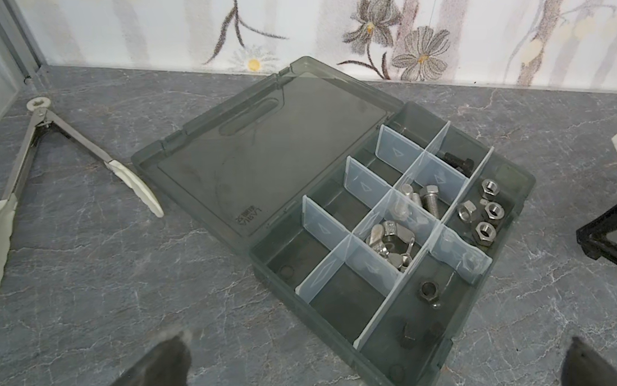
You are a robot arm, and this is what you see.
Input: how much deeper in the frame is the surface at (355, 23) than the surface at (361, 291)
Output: 17.1 centimeters.
